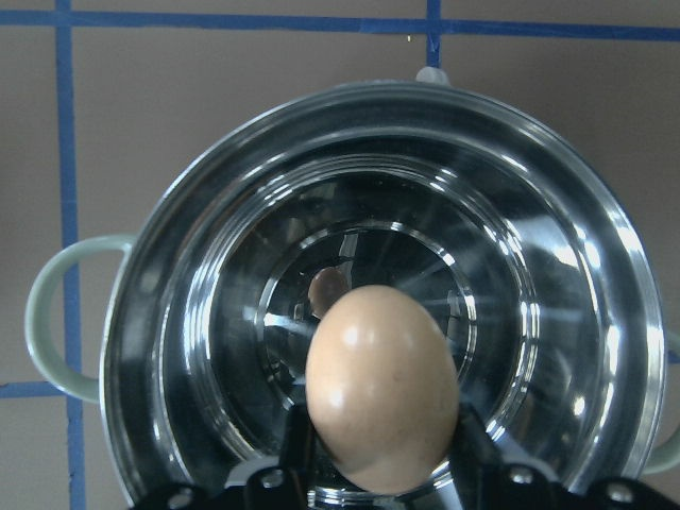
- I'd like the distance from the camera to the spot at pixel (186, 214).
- 0.203 metres.
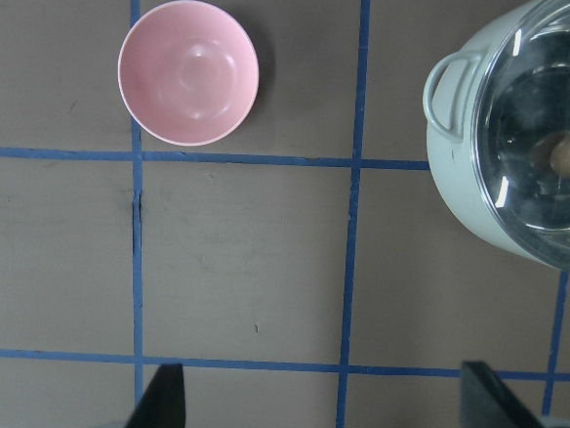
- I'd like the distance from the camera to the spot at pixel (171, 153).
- 0.493 metres.
